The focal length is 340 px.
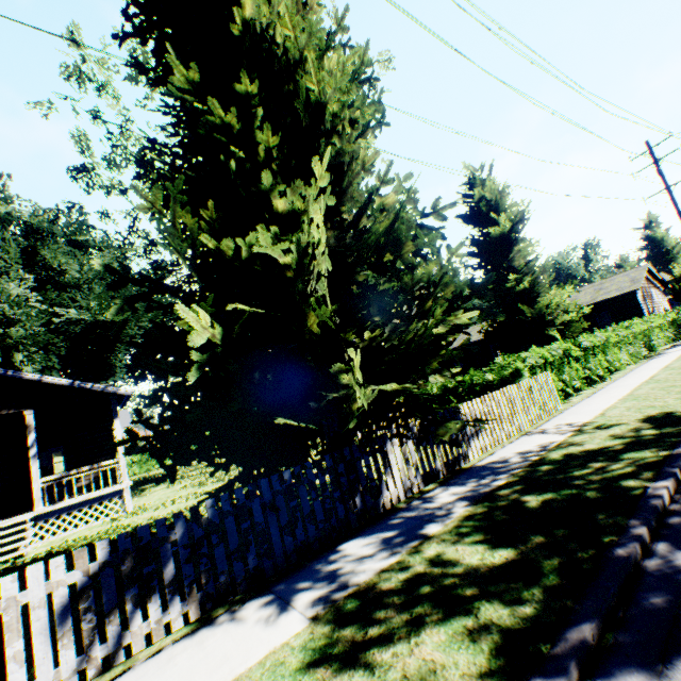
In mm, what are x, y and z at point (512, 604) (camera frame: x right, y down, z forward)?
(1461, 2248, 2895)

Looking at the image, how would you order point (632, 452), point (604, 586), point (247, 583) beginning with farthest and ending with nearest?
point (632, 452) > point (247, 583) > point (604, 586)

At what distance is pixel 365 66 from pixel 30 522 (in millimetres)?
16395

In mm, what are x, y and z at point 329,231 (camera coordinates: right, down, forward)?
(-235, -2293, 7160)

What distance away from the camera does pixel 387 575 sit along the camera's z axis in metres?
3.85

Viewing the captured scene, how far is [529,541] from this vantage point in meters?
3.79

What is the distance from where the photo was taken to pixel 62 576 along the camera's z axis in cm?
352

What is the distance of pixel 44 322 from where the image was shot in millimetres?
29062

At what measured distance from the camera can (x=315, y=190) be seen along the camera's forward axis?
5.51 m

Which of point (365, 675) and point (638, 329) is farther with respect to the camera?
point (638, 329)

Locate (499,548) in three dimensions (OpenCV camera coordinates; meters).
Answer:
(1.77, 2.32, 3.79)

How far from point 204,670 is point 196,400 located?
3.48 m

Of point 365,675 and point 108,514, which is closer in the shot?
point 365,675

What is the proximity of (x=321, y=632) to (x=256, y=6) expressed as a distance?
1017 cm

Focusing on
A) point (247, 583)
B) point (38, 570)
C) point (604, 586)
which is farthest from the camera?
point (247, 583)

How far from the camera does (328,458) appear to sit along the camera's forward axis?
18.5 feet

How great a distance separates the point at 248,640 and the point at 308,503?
77.5 inches

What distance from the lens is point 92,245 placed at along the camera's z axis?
4450 centimetres

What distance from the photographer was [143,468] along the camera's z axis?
1241 inches

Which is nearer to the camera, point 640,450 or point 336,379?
point 336,379

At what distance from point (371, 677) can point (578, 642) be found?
149 centimetres

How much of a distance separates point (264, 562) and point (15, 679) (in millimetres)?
2476

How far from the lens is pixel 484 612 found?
114 inches
